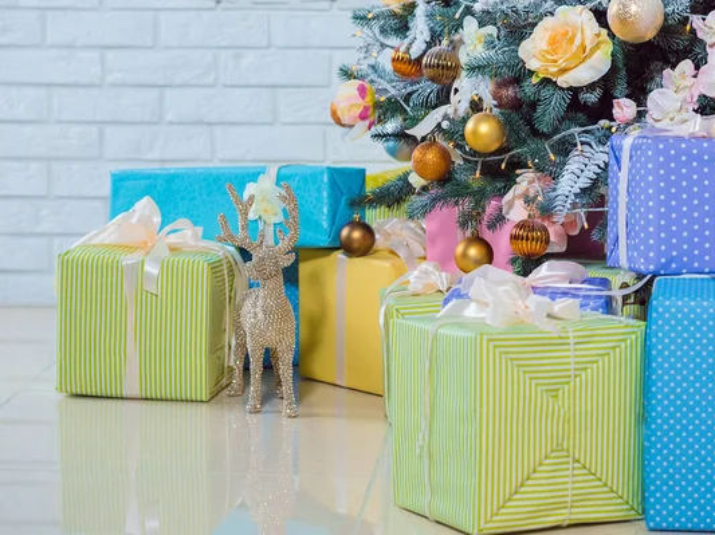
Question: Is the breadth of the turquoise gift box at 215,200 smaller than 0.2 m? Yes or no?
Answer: no

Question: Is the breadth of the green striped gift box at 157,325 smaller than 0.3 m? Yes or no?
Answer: yes

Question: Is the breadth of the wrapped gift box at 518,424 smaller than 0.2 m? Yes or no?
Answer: no

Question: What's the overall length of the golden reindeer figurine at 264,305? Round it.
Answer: roughly 0.3 m

